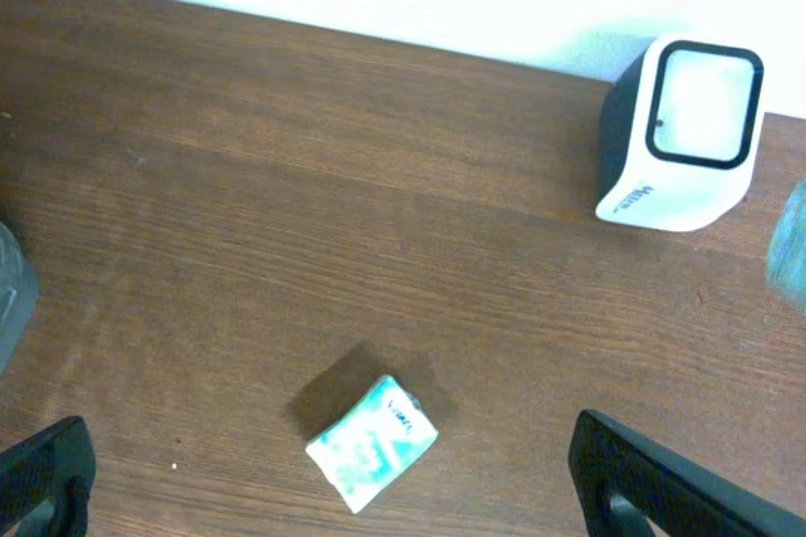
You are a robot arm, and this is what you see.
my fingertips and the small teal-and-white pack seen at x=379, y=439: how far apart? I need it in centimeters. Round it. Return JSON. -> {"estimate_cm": 24}
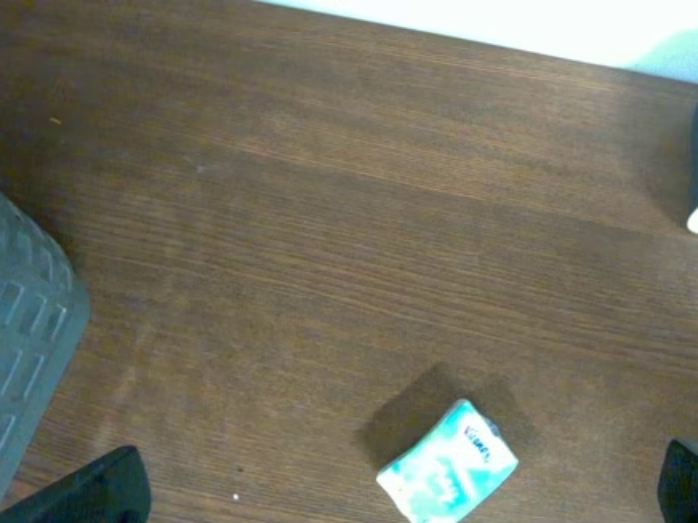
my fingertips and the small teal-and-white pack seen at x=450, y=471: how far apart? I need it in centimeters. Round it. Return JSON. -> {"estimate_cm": 24}
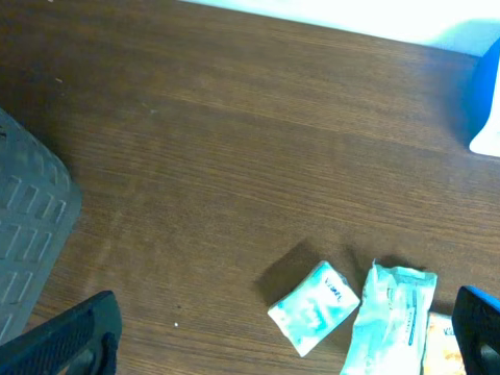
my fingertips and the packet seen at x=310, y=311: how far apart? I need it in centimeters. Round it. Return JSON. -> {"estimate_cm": 24}
